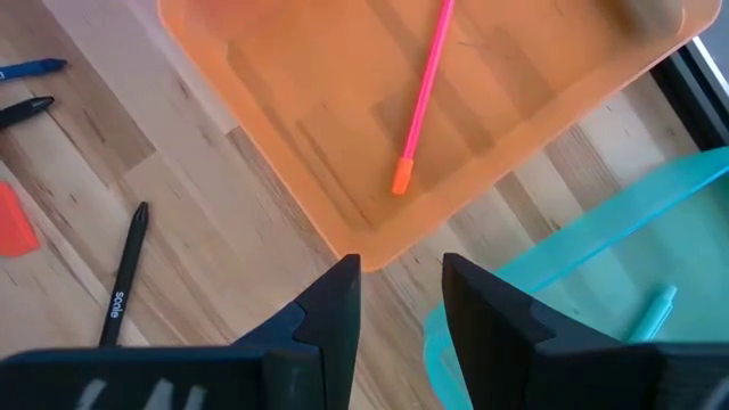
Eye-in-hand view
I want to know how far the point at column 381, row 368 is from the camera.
It's roughly 272 millimeters from the lens.

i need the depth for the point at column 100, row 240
Approximately 257 millimeters.

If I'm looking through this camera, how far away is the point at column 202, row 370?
I'd say 35 millimeters.

